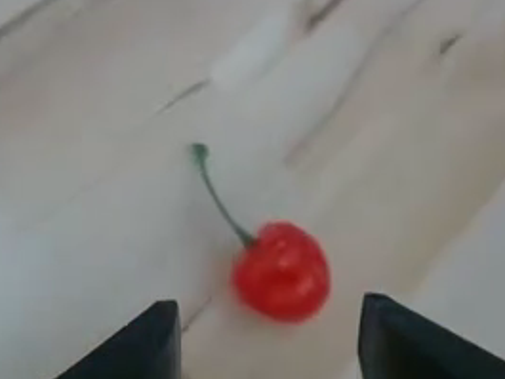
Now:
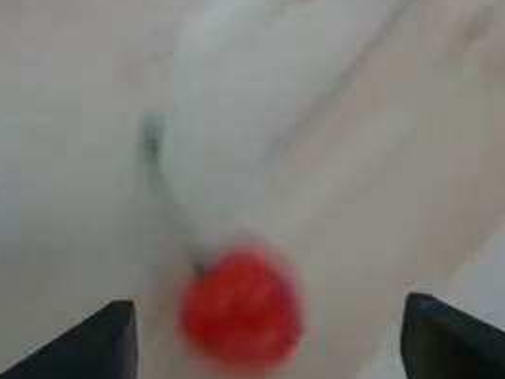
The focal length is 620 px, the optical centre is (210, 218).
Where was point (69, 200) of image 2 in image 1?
[141, 203]
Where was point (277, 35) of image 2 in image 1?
[285, 66]
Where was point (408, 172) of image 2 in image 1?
[402, 161]
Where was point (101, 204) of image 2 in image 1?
[165, 204]
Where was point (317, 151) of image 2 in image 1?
[326, 151]
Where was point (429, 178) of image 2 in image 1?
[421, 164]
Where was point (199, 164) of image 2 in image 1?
[235, 169]
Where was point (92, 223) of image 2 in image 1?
[159, 218]
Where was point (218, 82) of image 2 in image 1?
[243, 107]
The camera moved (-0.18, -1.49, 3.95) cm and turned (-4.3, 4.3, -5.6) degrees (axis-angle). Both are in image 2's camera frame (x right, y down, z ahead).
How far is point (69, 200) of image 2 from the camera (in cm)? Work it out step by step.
In image 1: (141, 203)
Lens distortion: small
With the camera's turn undone = (141, 203) rotated by (4.3, -4.3, 5.6) degrees = (97, 147)
Parallax in y = 147 − 200 = -53 px
Pixels from centre = 147 − 218 = -71 px
Depth = (focal length × move down − pixels from centre × move ahead) / parallax = (620 × (-1.49) − (-71) × 3.95) / (-53) = (-923.8 − (-280.45)) / (-53) = -643.35 / (-53) = 12.1 cm
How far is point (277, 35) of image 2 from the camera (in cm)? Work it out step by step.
In image 1: (285, 66)
Lens distortion: small
With the camera's turn undone = (285, 66) rotated by (4.3, -4.3, 5.6) degrees = (256, 23)
Parallax in x = 256 − 277 = -21 px
Pixels from centre = 256 − 210 = 46 px
Depth = (focal length × move right − pixels from centre × move ahead) / parallax = (620 × (-0.18) − 46 × 3.95) / (-21) = (-111.6 − 181.7) / (-21) = -293.3 / (-21) = 14.0 cm
